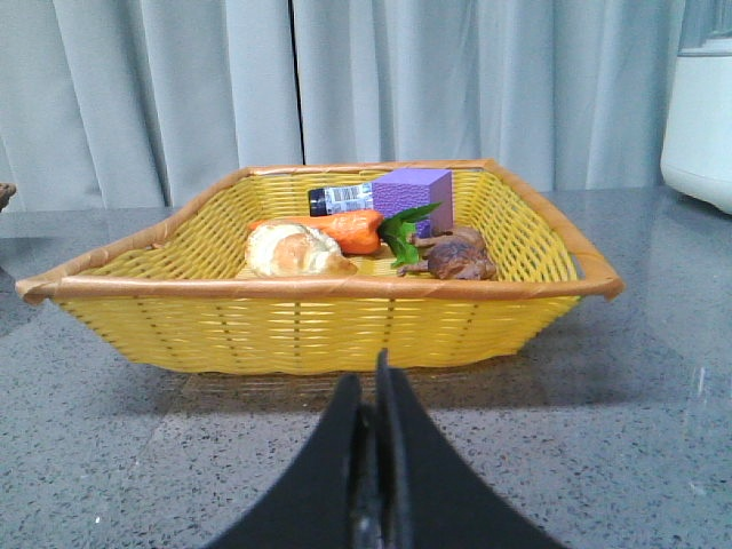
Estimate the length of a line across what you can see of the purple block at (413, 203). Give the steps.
Real size ≈ 8.1 cm
Opposite edges: (373, 203), (453, 203)
Size in the image = 453 − 373 = 80 px
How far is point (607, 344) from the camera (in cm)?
35.8
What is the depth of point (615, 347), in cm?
35.5
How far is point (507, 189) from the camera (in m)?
0.500
